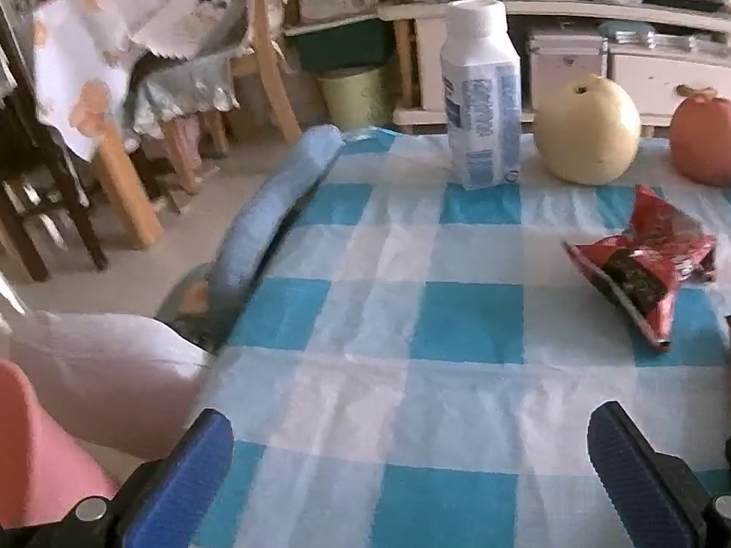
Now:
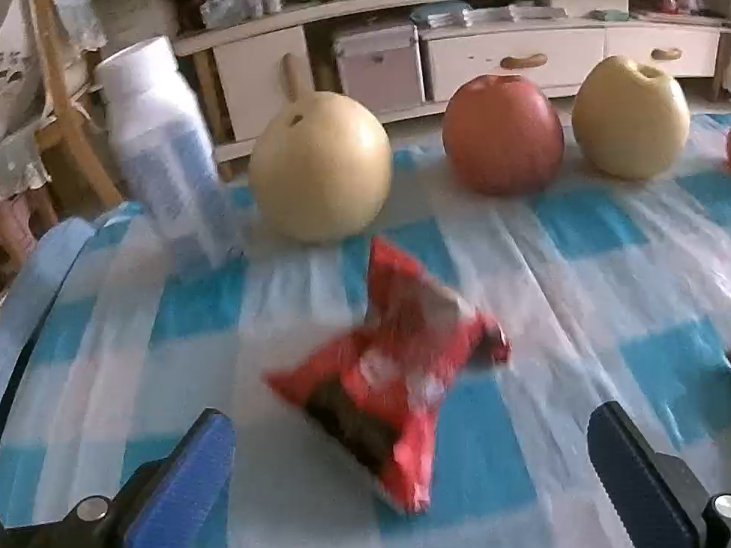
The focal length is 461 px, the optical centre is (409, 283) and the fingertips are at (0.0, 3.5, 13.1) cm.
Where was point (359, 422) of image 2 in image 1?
[637, 280]
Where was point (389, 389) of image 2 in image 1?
[661, 262]
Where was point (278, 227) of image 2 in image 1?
[549, 165]
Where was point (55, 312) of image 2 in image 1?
[324, 190]
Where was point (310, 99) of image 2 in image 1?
[594, 80]
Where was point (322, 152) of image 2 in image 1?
[604, 117]
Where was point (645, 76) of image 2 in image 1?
out of view
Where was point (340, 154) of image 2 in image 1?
[615, 123]
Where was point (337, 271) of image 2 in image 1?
[594, 205]
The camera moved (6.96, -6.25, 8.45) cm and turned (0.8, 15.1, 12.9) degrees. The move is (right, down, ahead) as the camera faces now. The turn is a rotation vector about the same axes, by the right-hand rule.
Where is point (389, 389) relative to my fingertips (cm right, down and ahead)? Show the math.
Match in image 1: (661, 262)
Lens distortion: too large to triangulate
Depth by eye ≈ 14.4 cm
Right of the camera = (x − centre x) × depth / focal length = (389 − 409) × 14.4 / 461 = -0.6 cm
Down from the camera = (y − centre y) × depth / focal length = (389 − 283) × 14.4 / 461 = 3.3 cm
Offset = (right, down, depth) − fingertips = (-0.6, 3.3, 14.4) − (0.0, 3.5, 13.1) = (-0.6, -0.2, 1.3) cm
Between the fingers? maybe
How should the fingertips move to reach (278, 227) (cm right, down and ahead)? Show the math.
Match in image 1: (549, 165)
Lens distortion: too large to triangulate
Depth by eye ≈ 24.5 cm
Right of the camera ≈ -7.2 cm
Down from the camera ≈ -3.1 cm
Offset = (right, down, depth) − fingertips = (-7.2, -3.1, 24.5) − (0.0, 3.5, 13.1) = (-7.2, -6.6, 11.4) cm
Between the fingers? no
